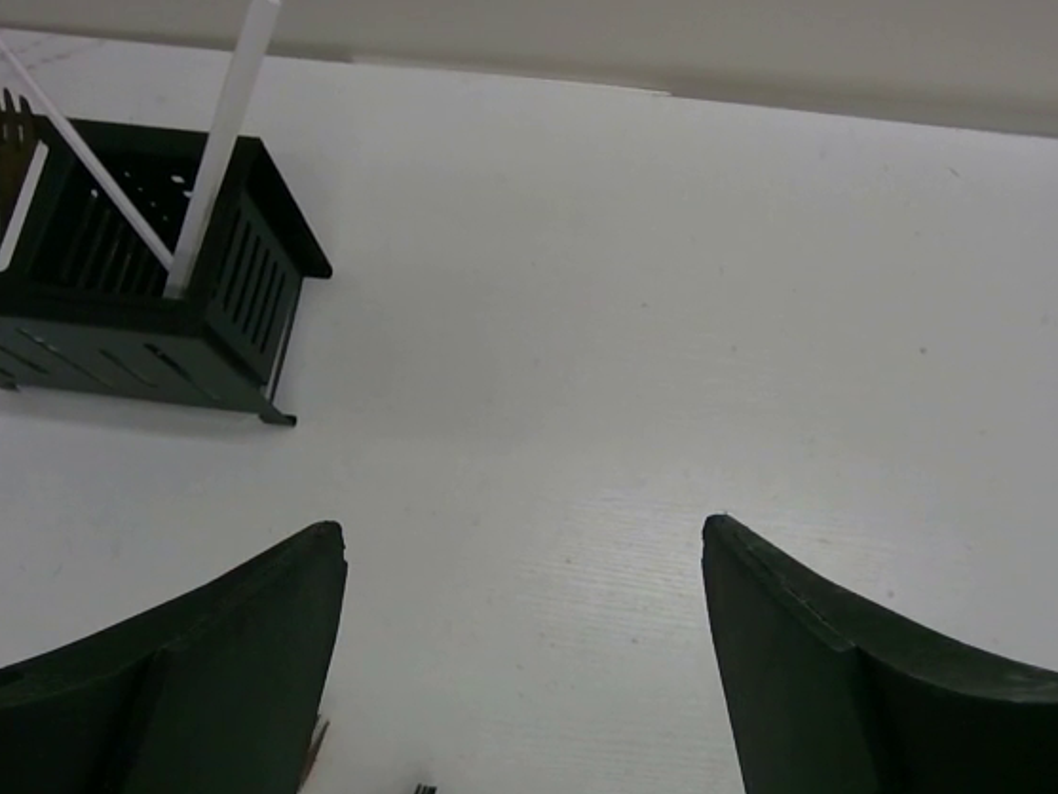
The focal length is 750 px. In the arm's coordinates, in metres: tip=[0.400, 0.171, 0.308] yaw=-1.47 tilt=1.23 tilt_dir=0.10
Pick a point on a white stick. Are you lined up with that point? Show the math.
White stick: pixel (48, 109)
Spot straight below the gripper: (545, 650)
Error right in the image ≈ -0.225 m
Error up in the image ≈ 0.227 m
Image right, in the arm's axes = (cos(yaw), sin(yaw)) = (cos(-1.47), sin(-1.47)) = (0.101, -0.995)
Image up, in the arm's axes = (-sin(yaw), cos(yaw)) = (0.995, 0.101)
Move = error right * image right + error up * image up = -0.225 * (0.101, -0.995) + 0.227 * (0.995, 0.101) = (0.203, 0.247) m
New position = tip + move = (0.400, 0.171) + (0.203, 0.247) = (0.603, 0.418) m
Length of the move = sqrt(0.203^2 + 0.247^2) = 0.320 m
Lined up (within 0.02 m)? 0.320 >= 0.02, so no
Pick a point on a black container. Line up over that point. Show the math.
Black container: pixel (78, 318)
Spot straight below the gripper: (545, 650)
Error right in the image ≈ -0.205 m
Error up in the image ≈ 0.132 m
Image right, in the arm's axes = (cos(yaw), sin(yaw)) = (cos(-1.47), sin(-1.47)) = (0.101, -0.995)
Image up, in the arm's axes = (-sin(yaw), cos(yaw)) = (0.995, 0.101)
Move = error right * image right + error up * image up = -0.205 * (0.101, -0.995) + 0.132 * (0.995, 0.101) = (0.111, 0.217) m
New position = tip + move = (0.400, 0.171) + (0.111, 0.217) = (0.511, 0.388) m
Length of the move = sqrt(0.111^2 + 0.217^2) = 0.244 m
Lined up before moving (within 0.02 m)? 0.244 >= 0.02, so no
